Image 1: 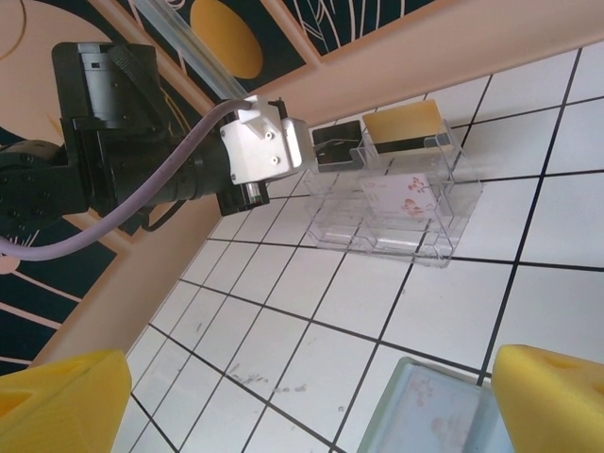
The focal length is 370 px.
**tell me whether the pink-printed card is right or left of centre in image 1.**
right

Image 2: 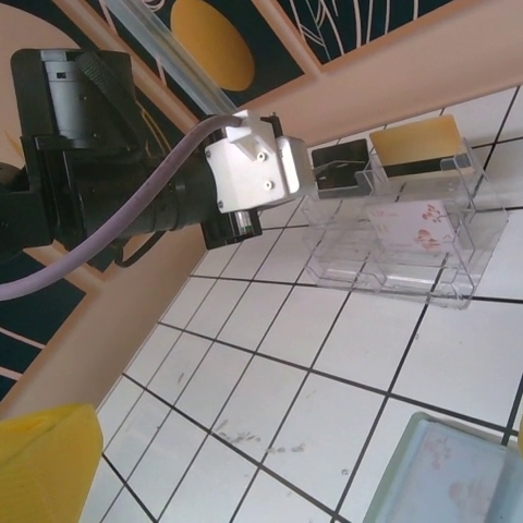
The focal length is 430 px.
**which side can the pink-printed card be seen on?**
right

